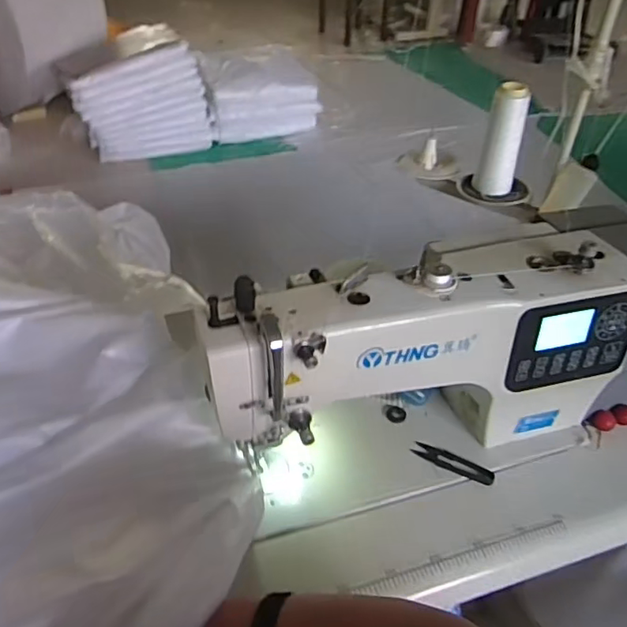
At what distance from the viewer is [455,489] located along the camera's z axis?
647 mm

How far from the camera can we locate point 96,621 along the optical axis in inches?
15.95

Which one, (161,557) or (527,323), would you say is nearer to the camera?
(161,557)

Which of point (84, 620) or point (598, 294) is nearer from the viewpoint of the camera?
point (84, 620)

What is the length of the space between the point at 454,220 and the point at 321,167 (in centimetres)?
80.5

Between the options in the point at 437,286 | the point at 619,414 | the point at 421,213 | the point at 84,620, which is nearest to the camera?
the point at 84,620

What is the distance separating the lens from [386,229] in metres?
2.479

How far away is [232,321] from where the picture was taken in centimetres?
51.5

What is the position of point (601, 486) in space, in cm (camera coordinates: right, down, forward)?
(33.7, 20.2, 65.7)

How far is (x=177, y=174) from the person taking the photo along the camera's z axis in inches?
106.09

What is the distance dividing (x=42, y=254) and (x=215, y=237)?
125.4cm

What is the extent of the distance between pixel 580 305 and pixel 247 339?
34.2 centimetres

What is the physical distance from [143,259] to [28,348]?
3.948 ft

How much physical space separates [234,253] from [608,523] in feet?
6.886

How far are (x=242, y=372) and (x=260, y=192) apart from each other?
2.296m

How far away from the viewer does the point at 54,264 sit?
4.401 ft

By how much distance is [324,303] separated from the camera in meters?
0.538

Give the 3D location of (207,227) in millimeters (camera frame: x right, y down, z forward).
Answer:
(-476, -384, 2592)

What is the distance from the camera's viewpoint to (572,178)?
36.27 inches

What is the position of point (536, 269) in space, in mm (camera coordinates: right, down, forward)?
(231, -45, 597)

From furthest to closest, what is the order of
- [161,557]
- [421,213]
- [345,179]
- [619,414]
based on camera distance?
[345,179], [421,213], [619,414], [161,557]

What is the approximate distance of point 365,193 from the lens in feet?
8.516

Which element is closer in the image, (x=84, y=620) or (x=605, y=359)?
(x=84, y=620)
